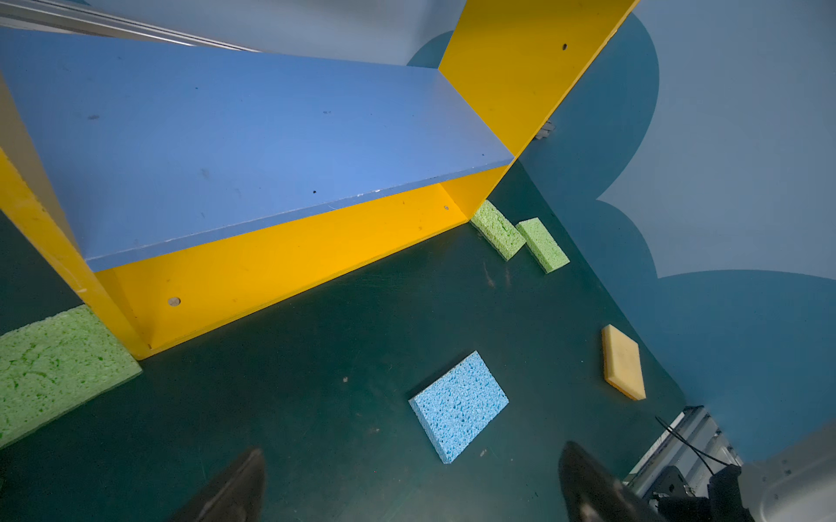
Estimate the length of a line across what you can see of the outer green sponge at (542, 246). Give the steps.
Real size ≈ 11.1 cm
Edges: (524, 221), (558, 268)
Apparent size = √((558 − 524)² + (268 − 221)²) = 58 px
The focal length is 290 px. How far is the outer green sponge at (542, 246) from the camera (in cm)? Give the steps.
Distance = focal length × real size ÷ apparent size = 290 × 11.1 ÷ 58 = 55.5 cm
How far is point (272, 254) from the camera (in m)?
0.353
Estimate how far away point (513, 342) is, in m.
0.462
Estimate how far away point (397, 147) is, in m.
0.329
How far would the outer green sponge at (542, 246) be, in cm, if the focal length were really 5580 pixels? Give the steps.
Distance = focal length × real size ÷ apparent size = 5580 × 11.1 ÷ 58 = 1067.9 cm
